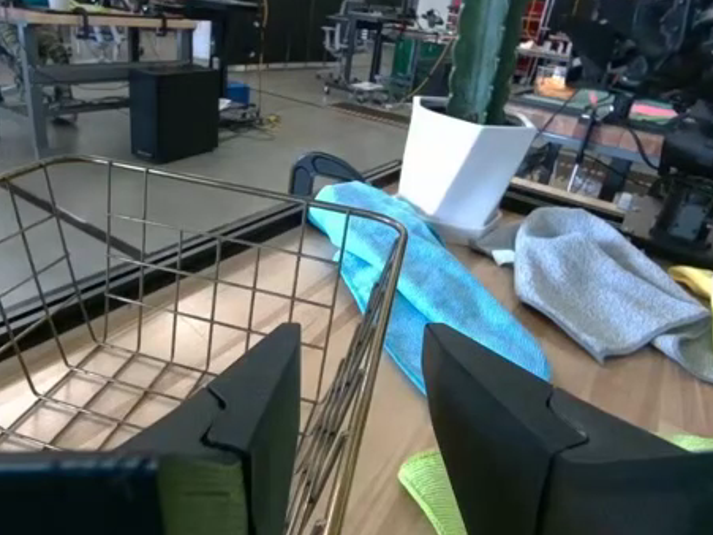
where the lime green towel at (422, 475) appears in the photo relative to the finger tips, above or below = below
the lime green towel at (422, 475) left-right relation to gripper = right
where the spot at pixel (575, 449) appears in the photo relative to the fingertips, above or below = below
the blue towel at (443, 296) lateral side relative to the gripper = right
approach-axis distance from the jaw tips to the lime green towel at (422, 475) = 11.9 cm
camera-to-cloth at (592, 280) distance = 46.8 cm
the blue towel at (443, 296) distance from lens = 43.0 cm
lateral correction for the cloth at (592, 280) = right: 23.6 cm
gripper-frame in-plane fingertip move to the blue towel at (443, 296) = right: 9.0 cm, then down: 12.1 cm
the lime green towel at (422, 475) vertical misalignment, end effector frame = down: 14.5 cm
